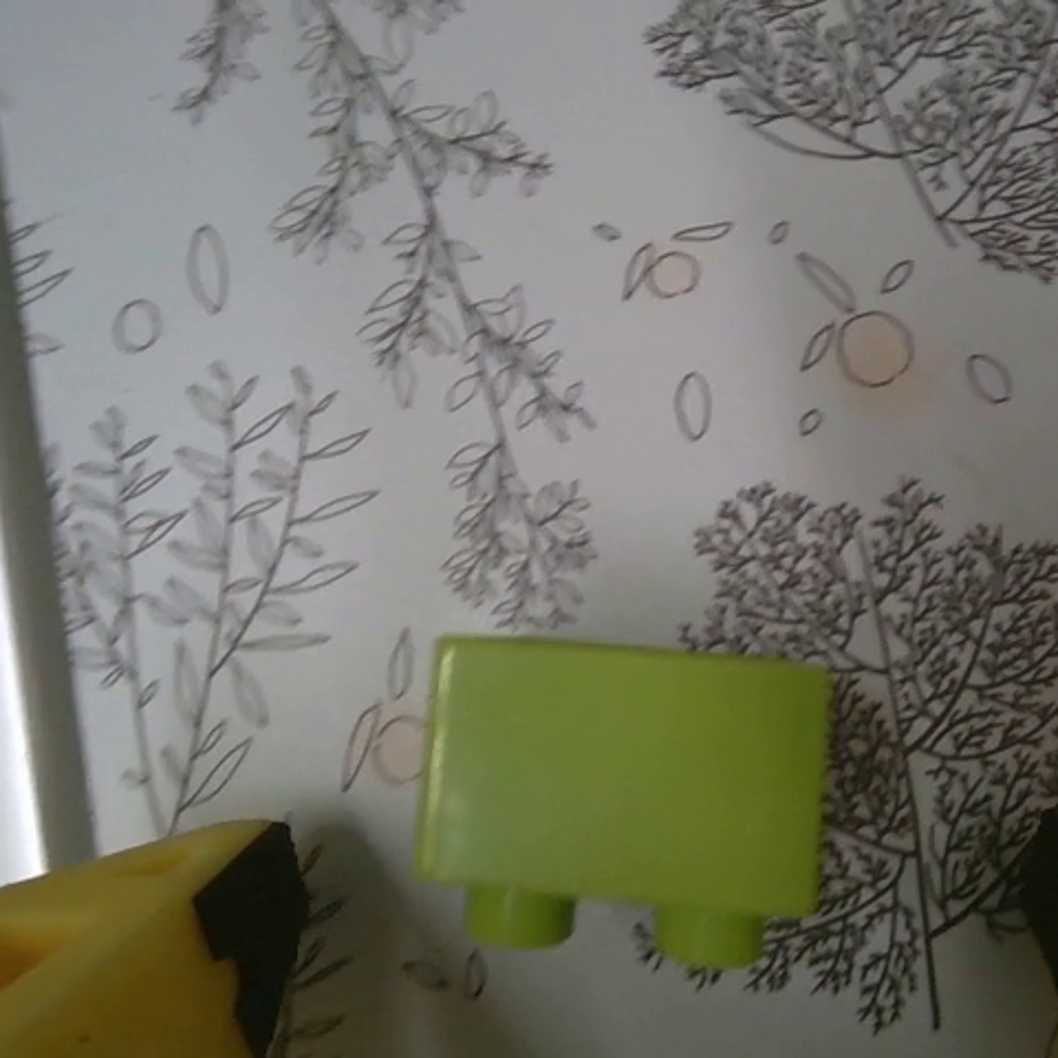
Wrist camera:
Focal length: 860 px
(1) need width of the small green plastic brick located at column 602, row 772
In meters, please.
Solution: 0.019 meters.
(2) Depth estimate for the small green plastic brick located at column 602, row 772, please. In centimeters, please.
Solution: 6.6 centimeters.
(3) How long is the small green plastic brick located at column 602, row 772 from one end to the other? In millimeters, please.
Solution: 31 millimeters.
